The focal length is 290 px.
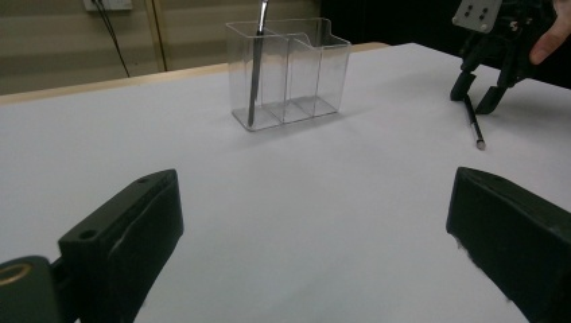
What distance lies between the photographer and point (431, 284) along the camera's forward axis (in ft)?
0.608

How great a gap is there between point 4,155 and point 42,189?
75mm

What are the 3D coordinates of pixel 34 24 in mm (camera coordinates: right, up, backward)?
(-936, 508, -1080)

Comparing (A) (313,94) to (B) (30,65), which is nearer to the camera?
(A) (313,94)

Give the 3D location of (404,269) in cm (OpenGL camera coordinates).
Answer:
(7.9, -7.2, -19.3)

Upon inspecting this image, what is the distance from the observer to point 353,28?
1473 mm

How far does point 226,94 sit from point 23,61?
120.3cm

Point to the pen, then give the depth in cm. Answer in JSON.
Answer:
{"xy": [473, 124], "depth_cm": 35.6}

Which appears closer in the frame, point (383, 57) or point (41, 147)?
point (41, 147)

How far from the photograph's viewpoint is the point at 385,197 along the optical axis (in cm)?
25.0

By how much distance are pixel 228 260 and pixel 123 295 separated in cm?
13.4

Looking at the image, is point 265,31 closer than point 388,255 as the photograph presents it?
No

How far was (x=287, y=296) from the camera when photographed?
174 mm

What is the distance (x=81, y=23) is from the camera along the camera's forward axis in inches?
45.50

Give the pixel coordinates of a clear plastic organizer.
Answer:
(303,66)

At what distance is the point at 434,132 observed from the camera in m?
0.345

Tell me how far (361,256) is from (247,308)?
8.4cm

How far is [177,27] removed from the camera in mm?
1394

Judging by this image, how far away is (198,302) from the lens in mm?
168
